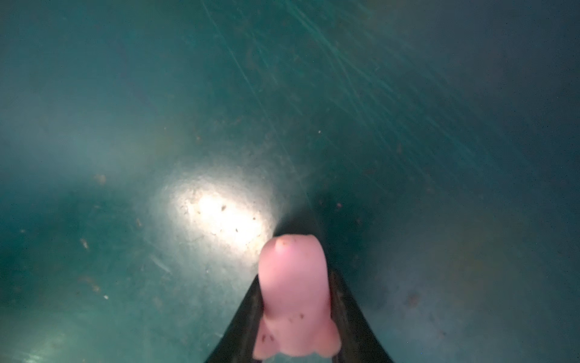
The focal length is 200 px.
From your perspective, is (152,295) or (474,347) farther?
(152,295)

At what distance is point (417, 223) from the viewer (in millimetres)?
88

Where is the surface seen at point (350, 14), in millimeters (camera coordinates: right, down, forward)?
(23, -56, 80)

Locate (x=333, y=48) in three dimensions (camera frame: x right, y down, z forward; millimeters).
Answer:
(17, -45, 82)

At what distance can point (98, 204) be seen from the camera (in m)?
0.110

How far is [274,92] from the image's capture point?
88mm

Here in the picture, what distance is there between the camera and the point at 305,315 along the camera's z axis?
7.5cm

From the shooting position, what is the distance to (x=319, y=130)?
87mm

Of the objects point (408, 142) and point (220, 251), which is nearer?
point (408, 142)

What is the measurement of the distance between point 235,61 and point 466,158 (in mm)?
103

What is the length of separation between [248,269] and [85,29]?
13.4 centimetres

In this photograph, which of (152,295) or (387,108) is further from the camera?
(152,295)

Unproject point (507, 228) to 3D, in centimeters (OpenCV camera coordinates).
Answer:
(8.9, 2.4, 8.4)

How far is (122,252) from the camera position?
0.113 metres

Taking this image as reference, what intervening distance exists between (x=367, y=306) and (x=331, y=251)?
3.1cm

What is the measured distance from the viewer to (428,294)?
0.092 metres

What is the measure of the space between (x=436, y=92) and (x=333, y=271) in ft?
0.265

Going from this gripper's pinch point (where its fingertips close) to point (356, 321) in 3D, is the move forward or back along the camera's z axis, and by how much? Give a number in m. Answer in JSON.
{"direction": "back", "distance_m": 0.029}

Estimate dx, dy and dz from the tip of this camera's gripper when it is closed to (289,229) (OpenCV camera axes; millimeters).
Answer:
(0, -23, 2)

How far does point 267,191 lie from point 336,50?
0.207 feet

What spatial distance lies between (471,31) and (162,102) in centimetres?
13.1

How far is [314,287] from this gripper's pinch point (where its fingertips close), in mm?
22

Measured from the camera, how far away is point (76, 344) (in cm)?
12.9

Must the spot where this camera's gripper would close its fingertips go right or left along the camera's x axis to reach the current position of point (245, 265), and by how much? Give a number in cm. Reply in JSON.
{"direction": "left", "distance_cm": 2.2}

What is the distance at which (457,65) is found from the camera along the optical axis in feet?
0.254
